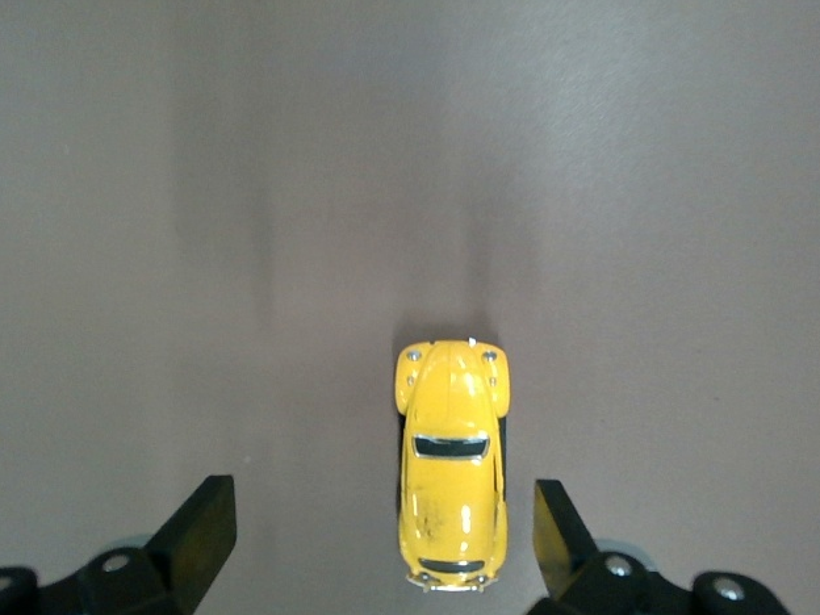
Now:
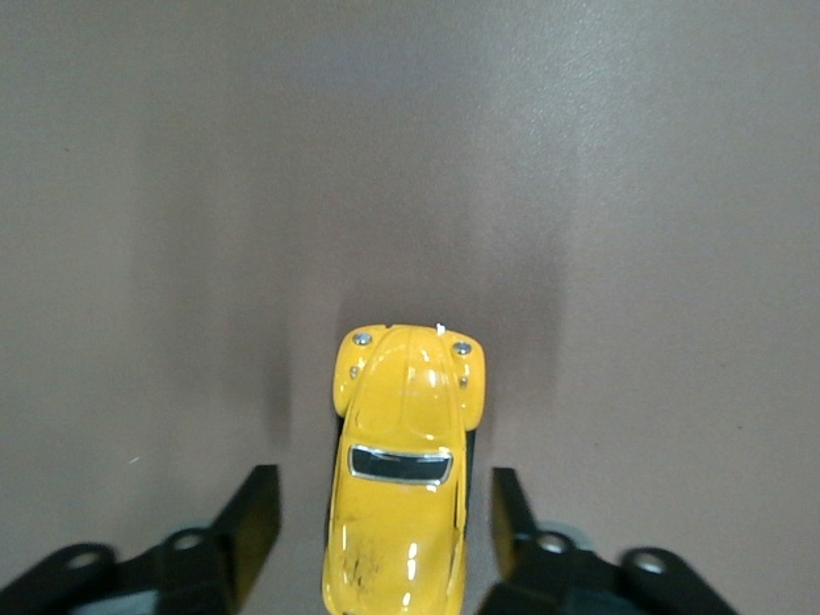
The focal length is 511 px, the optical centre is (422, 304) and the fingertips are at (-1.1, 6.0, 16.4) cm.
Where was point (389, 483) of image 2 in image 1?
[444, 460]
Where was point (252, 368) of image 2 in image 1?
[329, 381]
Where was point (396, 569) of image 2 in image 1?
[454, 523]
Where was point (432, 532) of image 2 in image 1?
[479, 494]
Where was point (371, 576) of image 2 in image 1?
[437, 528]
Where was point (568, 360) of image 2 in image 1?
[574, 357]
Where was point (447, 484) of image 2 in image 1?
[487, 458]
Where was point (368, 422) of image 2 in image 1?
[424, 417]
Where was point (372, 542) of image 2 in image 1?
[436, 503]
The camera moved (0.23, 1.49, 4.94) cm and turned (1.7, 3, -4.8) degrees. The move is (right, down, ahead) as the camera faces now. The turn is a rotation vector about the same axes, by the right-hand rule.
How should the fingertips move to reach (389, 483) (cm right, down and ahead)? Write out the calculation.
In image 1: (444, 460)
Lens distortion: small
Corrected for the turn = (444, 460) rotated by (-1.7, -3, 4.8) degrees = (403, 477)
Parallax in x = 403 - 389 = 14 px
Pixels from centre = 403 - 422 = -19 px
Depth = (focal length · move right - pixels from centre · move ahead) / parallax = (511 · 0.23 - (-19) · 4.94) / 14 = (117.53 - (-93.86)) / 14 = 211.39 / 14 = 15.1 cm
Right of the camera = (x - centre x) · depth / focal length = (389 - 422) · 15.1 / 511 = -1.0 cm
Down from the camera = (y - centre y) · depth / focal length = (483 - 304) · 15.1 / 511 = 5.3 cm
From the fingertips = (right, down, depth) - fingertips = (-1.0, 5.3, 15.1) - (-1.1, 6.0, 16.4) = (0.1, -0.7, -1.3) cm
Between the fingers? yes
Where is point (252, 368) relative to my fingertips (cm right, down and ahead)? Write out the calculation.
In image 1: (329, 381)
Lens distortion: small
Corrected for the turn = (329, 381) rotated by (-1.7, -3, 4.8) degrees = (294, 388)
Parallax in x = 294 - 252 = 42 px
Pixels from centre = 294 - 422 = -128 px
Depth = (focal length · move right - pixels from centre · move ahead) / parallax = (511 · 0.23 - (-128) · 4.94) / 42 = (117.53 - (-632.32)) / 42 = 749.85 / 42 = 17.9 cm
Right of the camera = (x - centre x) · depth / focal length = (252 - 422) · 17.9 / 511 = -6.0 cm
Down from the camera = (y - centre y) · depth / focal length = (368 - 304) · 17.9 / 511 = 2.2 cm
From the fingertips = (right, down, depth) - fingertips = (-6.0, 2.2, 17.9) - (-1.1, 6.0, 16.4) = (-4.9, -3.8, 1.5) cm
Between the fingers? no
